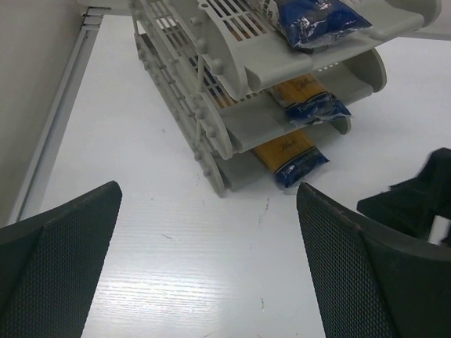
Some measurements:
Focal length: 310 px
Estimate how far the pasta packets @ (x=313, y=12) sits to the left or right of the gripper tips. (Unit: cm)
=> Right 8.7 cm.
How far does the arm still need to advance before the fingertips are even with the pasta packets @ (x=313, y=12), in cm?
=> Roughly 18.5 cm.
